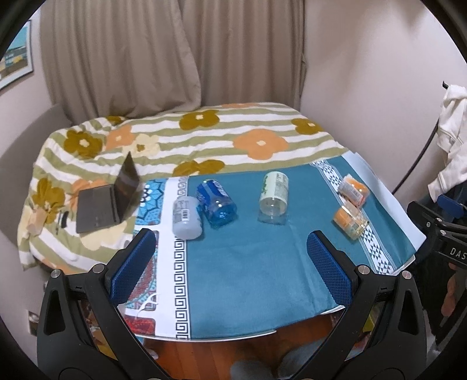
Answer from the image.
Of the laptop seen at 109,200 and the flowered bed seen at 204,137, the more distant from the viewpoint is the flowered bed.
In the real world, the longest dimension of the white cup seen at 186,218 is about 3.6 inches.
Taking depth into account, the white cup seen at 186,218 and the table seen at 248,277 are 6.4 inches apart.
